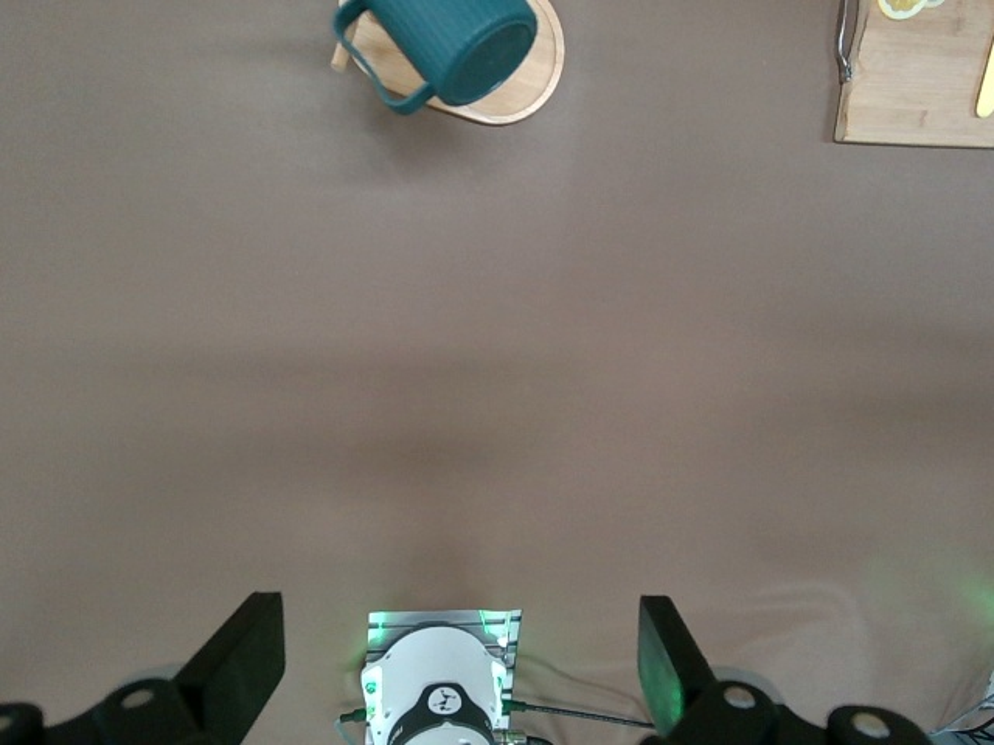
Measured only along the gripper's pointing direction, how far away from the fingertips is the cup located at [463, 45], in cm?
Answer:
Roughly 19.2 cm.
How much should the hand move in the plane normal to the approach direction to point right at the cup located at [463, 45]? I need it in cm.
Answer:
Go 1.1 cm to the left and 23.3 cm up.
